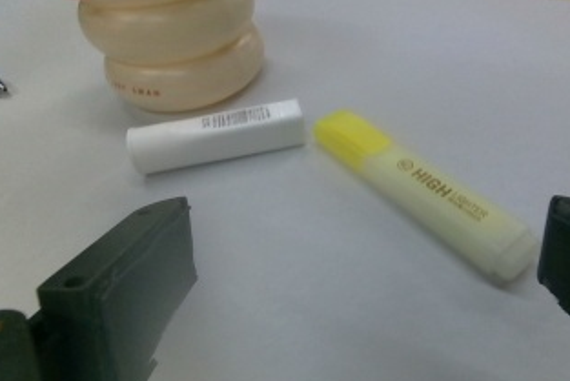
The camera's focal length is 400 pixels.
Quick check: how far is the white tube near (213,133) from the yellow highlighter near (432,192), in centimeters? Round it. 11
